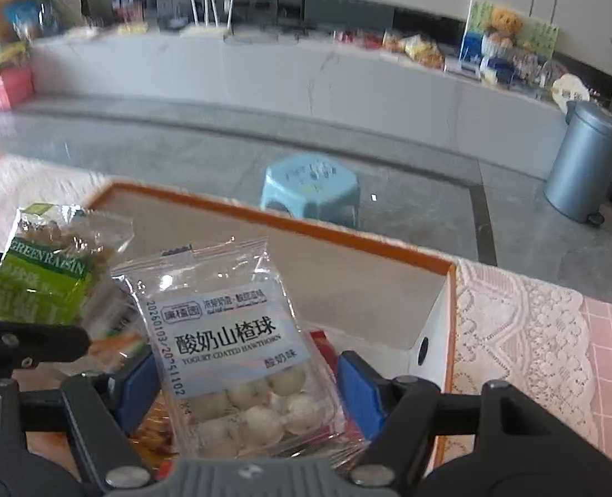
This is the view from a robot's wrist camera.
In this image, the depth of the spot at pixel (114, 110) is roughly 162 cm.
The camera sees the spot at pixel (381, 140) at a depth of 155 cm.
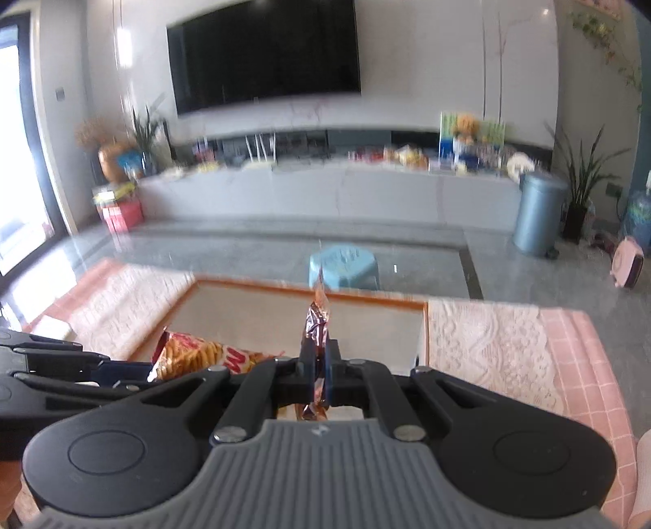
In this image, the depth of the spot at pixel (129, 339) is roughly 44 cm.
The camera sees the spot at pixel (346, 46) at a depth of 125 cm.
